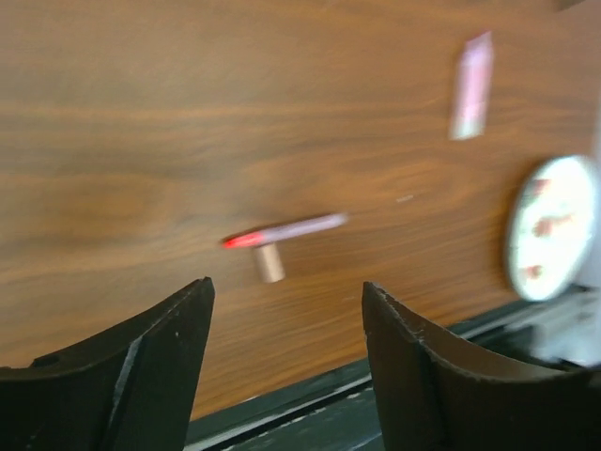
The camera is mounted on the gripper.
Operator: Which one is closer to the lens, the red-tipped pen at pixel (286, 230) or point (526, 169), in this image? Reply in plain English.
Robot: Of the red-tipped pen at pixel (286, 230) and point (526, 169), the shallower in depth is the red-tipped pen at pixel (286, 230).
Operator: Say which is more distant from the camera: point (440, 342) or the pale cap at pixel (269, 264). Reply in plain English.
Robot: Comparing the pale cap at pixel (269, 264) and point (440, 342), the more distant object is the pale cap at pixel (269, 264).
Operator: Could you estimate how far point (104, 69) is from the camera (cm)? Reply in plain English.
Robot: The z-distance from the camera to point (104, 69) is 21.0 cm.
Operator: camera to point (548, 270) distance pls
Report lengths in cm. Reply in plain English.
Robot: From the lens, point (548, 270) is about 54.3 cm away.
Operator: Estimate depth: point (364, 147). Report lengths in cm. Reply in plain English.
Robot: As far as I can tell, point (364, 147) is 32.3 cm from the camera.
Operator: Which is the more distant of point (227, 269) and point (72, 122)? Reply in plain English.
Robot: When point (227, 269) and point (72, 122) are compared by camera distance, the farther is point (227, 269).
